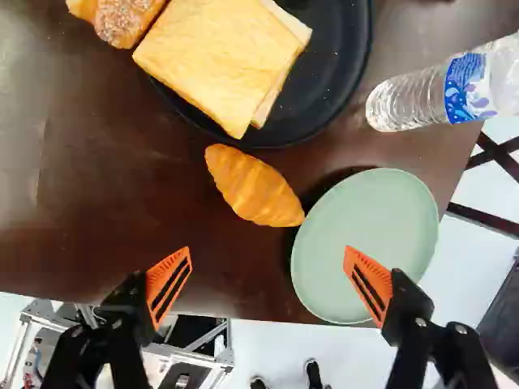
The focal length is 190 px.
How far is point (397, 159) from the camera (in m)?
0.283
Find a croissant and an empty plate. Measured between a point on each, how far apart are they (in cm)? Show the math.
Croissant: pixel (255, 185), depth: about 20.4 cm
Empty plate: pixel (373, 215), depth: about 29.2 cm
Gap in the image plane: about 17.7 cm
Depth gap = 29.2 - 20.4 = 8.8 cm
Distance = sqrt(gap in the image plane^2 + depth gap^2) = sqrt(17.7^2 + 8.8^2) = 19.8 cm
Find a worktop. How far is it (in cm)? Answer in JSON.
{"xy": [97, 185], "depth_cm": 20.7}
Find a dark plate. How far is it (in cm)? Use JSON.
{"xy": [329, 89], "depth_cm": 22.9}
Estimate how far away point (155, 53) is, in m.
0.160
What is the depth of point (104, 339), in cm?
9.9
